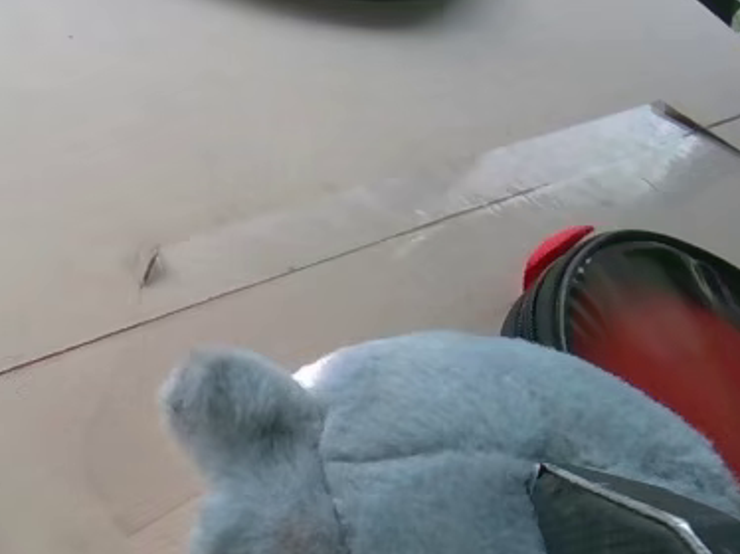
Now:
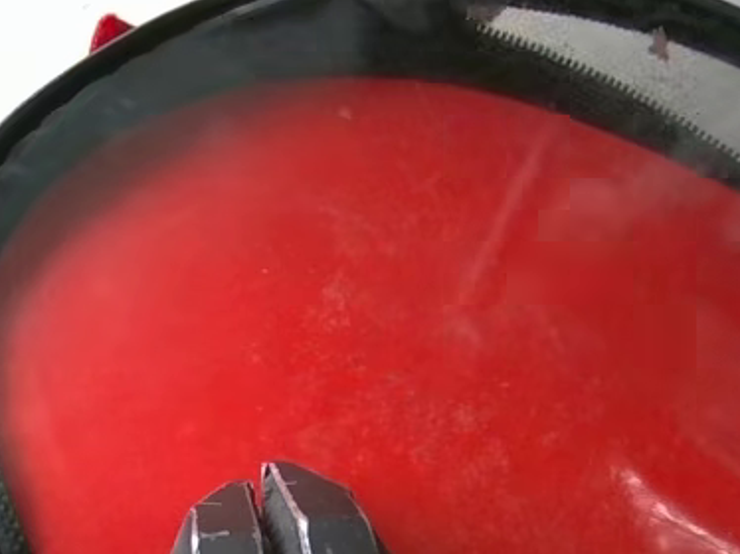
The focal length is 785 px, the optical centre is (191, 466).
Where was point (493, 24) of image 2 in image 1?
out of view
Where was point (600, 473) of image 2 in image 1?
out of view
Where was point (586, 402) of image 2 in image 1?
out of view
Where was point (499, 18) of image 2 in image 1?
out of view
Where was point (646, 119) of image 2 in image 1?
out of view
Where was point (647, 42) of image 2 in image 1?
out of view
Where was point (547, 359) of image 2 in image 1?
out of view
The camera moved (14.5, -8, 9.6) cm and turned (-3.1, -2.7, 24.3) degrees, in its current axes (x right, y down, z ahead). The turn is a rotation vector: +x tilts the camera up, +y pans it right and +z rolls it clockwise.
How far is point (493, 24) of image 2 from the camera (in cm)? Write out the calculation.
Same point in image 1: out of view, so can't triangulate
Estimated depth ≈ 17.5 cm
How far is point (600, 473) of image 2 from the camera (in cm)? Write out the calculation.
Same point in image 1: out of view, so can't triangulate
Estimated depth ≈ 12.1 cm
